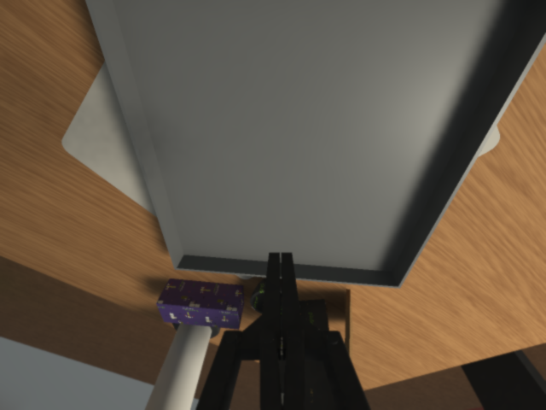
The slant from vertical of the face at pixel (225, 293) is 0°.
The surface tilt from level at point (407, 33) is 0°.
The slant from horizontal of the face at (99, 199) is 0°.
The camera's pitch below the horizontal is 55°.
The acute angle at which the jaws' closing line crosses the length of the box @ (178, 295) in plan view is 5°.
